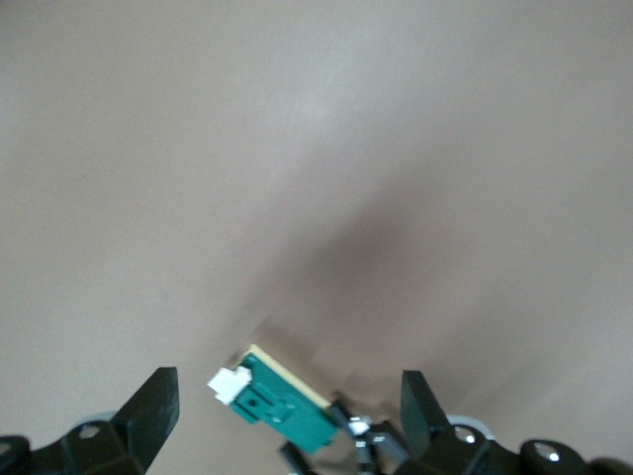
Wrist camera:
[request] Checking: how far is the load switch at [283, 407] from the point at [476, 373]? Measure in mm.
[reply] Around 196 mm.
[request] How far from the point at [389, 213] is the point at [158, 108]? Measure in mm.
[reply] Around 227 mm.
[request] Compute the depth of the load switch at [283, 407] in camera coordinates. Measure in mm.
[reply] Around 366 mm.
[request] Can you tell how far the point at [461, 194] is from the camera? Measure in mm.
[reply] Around 345 mm.
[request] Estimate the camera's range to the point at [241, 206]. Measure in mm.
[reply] Around 356 mm.
